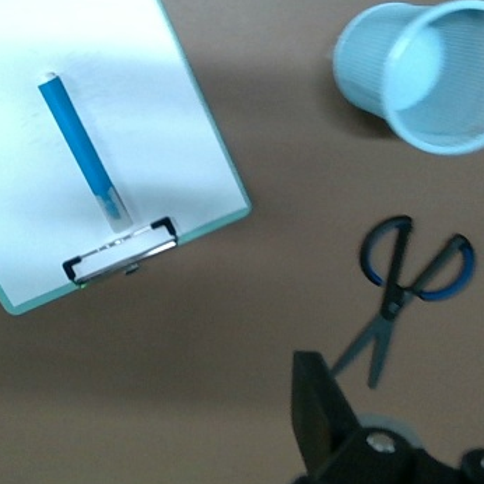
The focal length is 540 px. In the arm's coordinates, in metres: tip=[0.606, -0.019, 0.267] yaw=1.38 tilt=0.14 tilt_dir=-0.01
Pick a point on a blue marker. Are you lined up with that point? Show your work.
Blue marker: at (53, 91)
Where the gripper would land: (147, 159)
Error right in the picture ≈ -0.065 m
Error up in the picture ≈ 0.057 m
Picture right, in the arm's axes = (cos(yaw), sin(yaw)) = (cos(1.38), sin(1.38)) = (0.190, 0.982)
Picture up, in the arm's axes = (-sin(yaw), cos(yaw)) = (-0.982, 0.190)
Move = error right * picture right + error up * picture up = -0.065 * (0.190, 0.982) + 0.057 * (-0.982, 0.190) = (-0.068, -0.053) m
Goal = tip + move = (0.606, -0.019) + (-0.068, -0.053) = (0.538, -0.072) m
Length of the move = sqrt((-0.068)^2 + (-0.053)^2) = 0.086 m
Lined up (within 0.02 m)? 0.086 >= 0.02, so no
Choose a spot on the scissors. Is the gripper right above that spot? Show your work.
Scissors: at (396, 297)
Where the gripper would land: (147, 159)
Error right in the picture ≈ 0.207 m
Error up in the picture ≈ -0.125 m
Picture right, in the arm's axes = (cos(yaw), sin(yaw)) = (cos(1.38), sin(1.38)) = (0.190, 0.982)
Picture up, in the arm's axes = (-sin(yaw), cos(yaw)) = (-0.982, 0.190)
Move = error right * picture right + error up * picture up = 0.207 * (0.190, 0.982) + (-0.125) * (-0.982, 0.190) = (0.162, 0.180) m
Goal = tip + move = (0.606, -0.019) + (0.162, 0.180) = (0.768, 0.161) m
Length of the move = sqrt(0.162^2 + 0.180^2) = 0.242 m
Lined up (within 0.02 m)? 0.242 >= 0.02, so no
